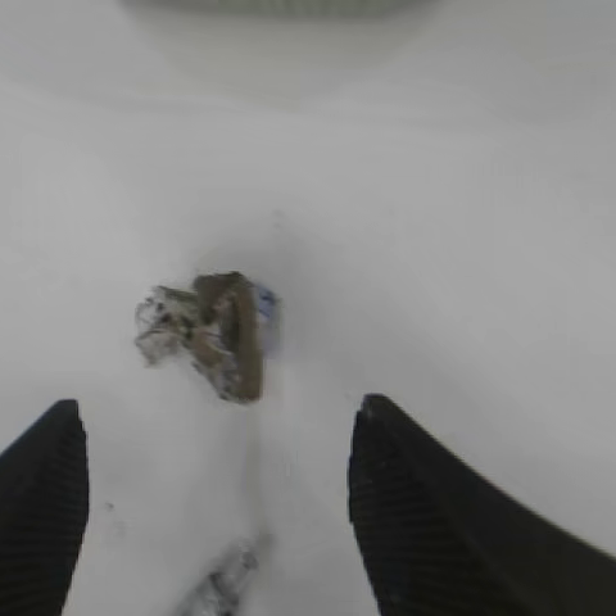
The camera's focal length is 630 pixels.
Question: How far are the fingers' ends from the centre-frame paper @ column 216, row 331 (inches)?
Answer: 1.9

